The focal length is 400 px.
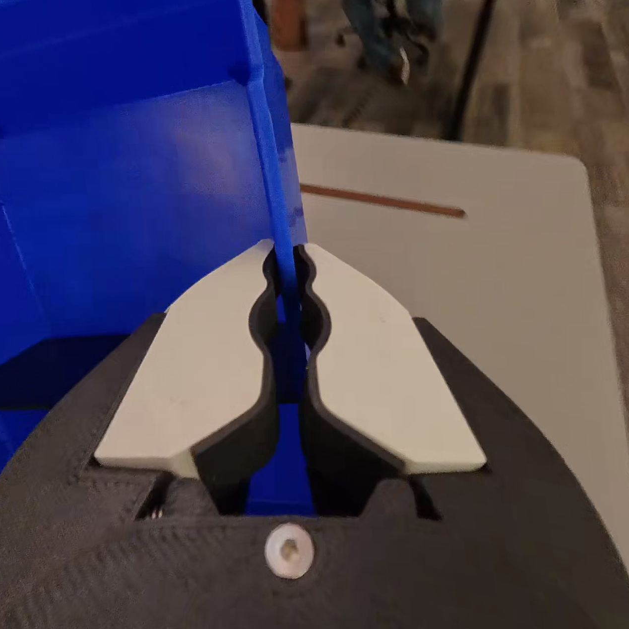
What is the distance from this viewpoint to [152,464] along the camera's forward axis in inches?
2.58

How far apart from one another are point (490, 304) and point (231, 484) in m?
0.438

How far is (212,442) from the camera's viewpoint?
0.069 m

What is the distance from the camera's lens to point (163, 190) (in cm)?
20.6

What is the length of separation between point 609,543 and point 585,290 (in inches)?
19.03

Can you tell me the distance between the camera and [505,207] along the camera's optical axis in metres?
0.543

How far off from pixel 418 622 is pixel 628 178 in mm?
2243

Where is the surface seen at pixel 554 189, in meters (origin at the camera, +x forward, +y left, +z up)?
(0.560, -0.330, 0.177)

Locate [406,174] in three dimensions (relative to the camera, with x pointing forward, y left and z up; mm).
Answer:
(592, -136, 214)

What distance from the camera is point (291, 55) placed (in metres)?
2.570

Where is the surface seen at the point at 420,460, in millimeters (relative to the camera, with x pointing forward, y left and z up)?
(69, -17, -23)

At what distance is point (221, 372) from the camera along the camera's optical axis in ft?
0.264

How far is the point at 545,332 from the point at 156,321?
0.442 metres

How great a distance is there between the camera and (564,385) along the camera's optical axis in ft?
1.331

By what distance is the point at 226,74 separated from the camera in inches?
6.93

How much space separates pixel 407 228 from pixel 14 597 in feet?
1.723

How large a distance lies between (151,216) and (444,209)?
1.434ft

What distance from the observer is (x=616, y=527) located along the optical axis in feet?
1.126
